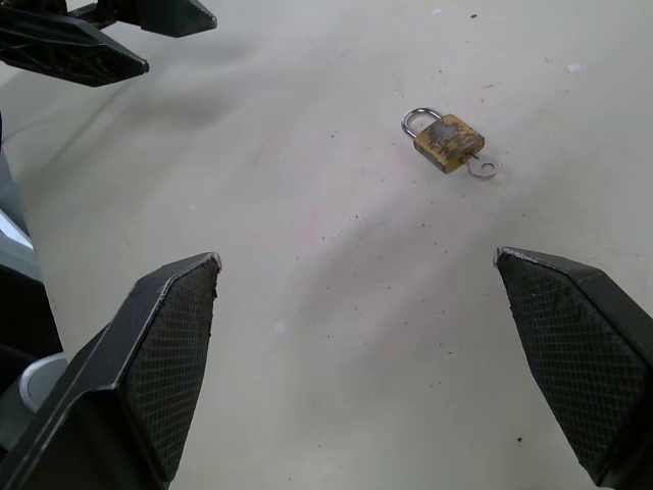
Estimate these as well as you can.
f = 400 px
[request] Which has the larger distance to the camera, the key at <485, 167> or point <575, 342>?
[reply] the key at <485, 167>
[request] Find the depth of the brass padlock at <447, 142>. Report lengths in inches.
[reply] 7.2 in
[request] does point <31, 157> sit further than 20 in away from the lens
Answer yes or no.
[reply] no
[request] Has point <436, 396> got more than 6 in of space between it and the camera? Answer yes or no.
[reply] no
